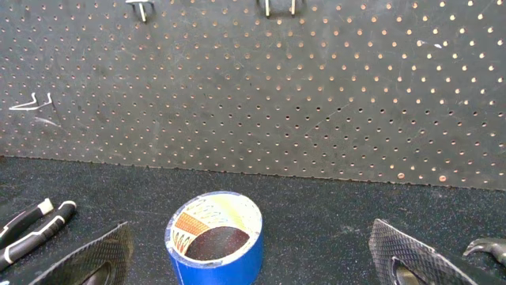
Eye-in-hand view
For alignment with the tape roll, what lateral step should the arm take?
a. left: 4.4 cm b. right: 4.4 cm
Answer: a. left: 4.4 cm
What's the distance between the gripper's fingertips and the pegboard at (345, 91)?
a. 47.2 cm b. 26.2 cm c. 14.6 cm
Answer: b. 26.2 cm
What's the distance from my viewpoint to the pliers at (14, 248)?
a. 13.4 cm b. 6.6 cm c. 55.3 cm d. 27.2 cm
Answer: d. 27.2 cm
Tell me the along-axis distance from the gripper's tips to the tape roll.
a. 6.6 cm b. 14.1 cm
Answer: b. 14.1 cm
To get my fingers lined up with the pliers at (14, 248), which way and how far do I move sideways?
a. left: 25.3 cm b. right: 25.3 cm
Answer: a. left: 25.3 cm
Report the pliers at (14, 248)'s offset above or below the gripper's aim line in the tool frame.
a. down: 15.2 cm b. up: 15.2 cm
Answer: a. down: 15.2 cm
